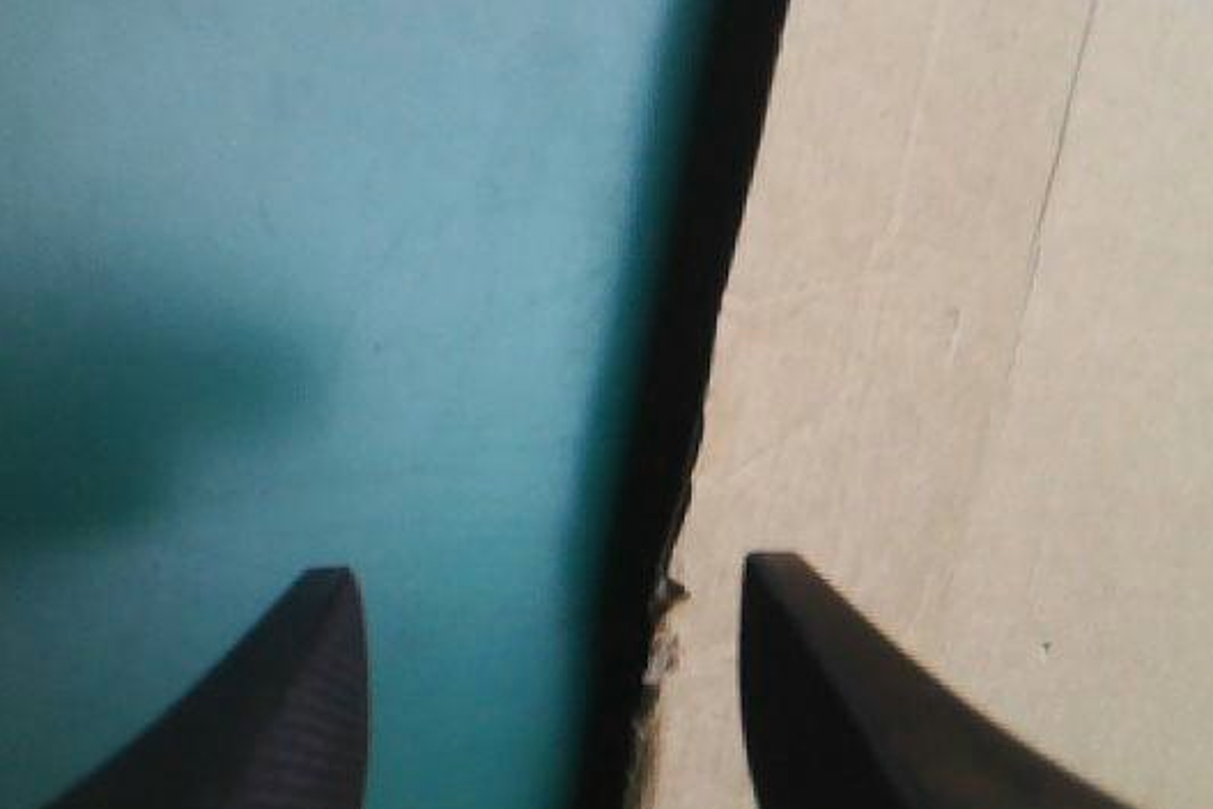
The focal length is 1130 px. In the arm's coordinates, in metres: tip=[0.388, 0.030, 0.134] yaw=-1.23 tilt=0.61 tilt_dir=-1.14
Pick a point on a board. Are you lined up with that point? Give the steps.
Board: pixel (986, 311)
Where the gripper would land if lowered vertically: (354, 493)
Error right in the image ≈ 0.138 m
Error up in the image ≈ 0.001 m
Image right, in the arm's axes = (cos(yaw), sin(yaw)) = (cos(-1.23), sin(-1.23)) = (0.334, -0.942)
Image up, in the arm's axes = (-sin(yaw), cos(yaw)) = (0.942, 0.334)
Move = error right * image right + error up * image up = 0.138 * (0.334, -0.942) + 0.001 * (0.942, 0.334) = (0.047, -0.130) m
Goal = tip + move = (0.388, 0.030) + (0.047, -0.130) = (0.435, -0.100) m
Length of the move = sqrt(0.047^2 + (-0.130)^2) = 0.138 m
Lined up (within 0.02 m)? 0.138 >= 0.02, so no
